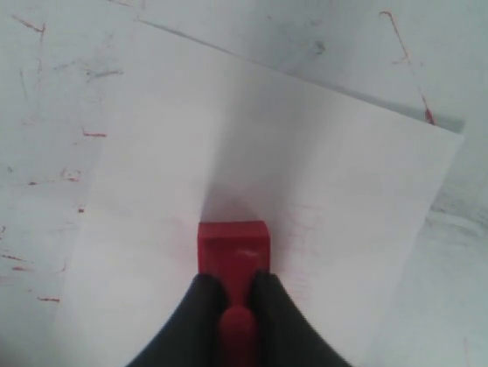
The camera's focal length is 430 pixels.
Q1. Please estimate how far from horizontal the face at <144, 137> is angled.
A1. 0 deg

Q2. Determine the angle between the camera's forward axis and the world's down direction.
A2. 13 deg

